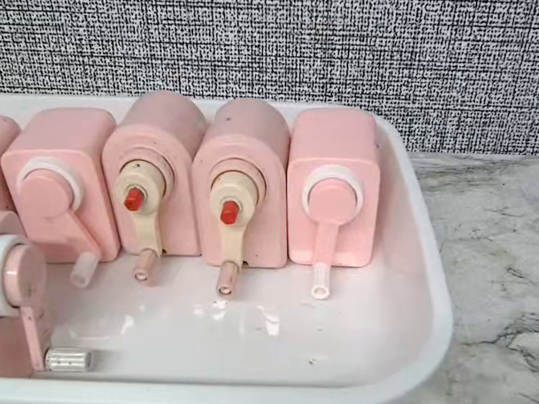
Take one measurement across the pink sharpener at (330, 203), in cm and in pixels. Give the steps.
Actual size ≈ 5.2 cm
Edges: (287, 203), (377, 203)
Size in pixels = 377 - 287 = 90 px
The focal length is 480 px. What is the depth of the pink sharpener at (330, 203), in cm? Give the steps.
Distance = focal length * actual size / size in pixels = 480 * 5.2 / 90 = 27.7 cm
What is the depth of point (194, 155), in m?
0.276
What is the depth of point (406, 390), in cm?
16.4
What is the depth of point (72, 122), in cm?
30.2
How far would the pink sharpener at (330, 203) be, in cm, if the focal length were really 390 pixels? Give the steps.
Distance = focal length * actual size / size in pixels = 390 * 5.2 / 90 = 22.5 cm
